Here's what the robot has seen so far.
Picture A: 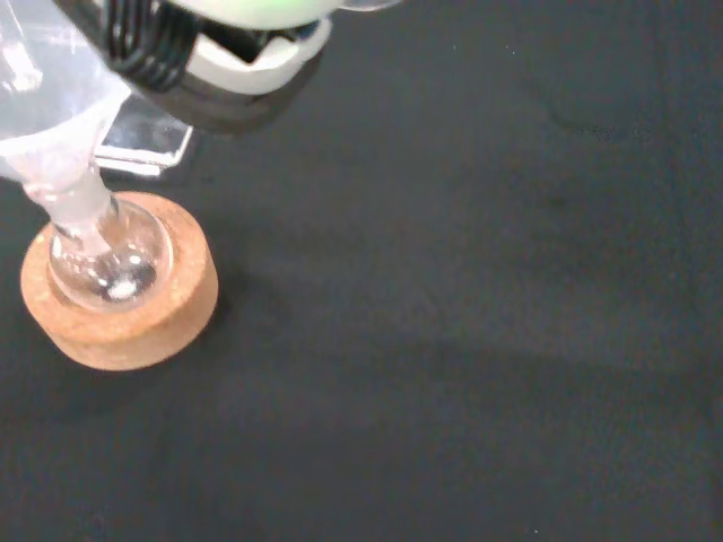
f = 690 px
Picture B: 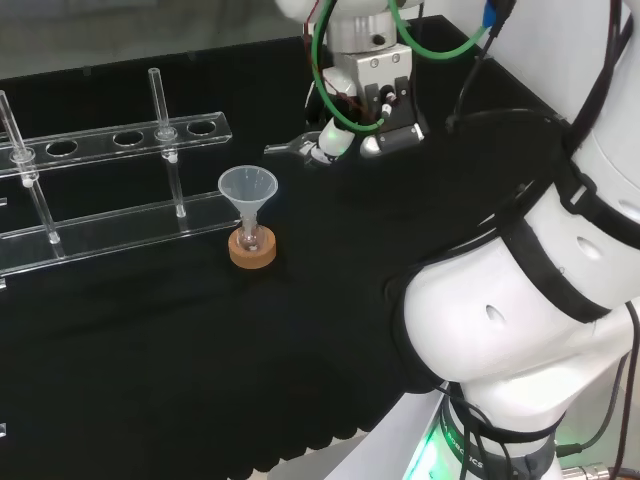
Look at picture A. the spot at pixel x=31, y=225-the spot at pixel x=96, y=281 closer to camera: the spot at pixel x=96, y=281
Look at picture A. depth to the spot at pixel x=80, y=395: 30.7 centimeters
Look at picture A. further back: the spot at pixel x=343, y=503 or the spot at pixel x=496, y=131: the spot at pixel x=496, y=131
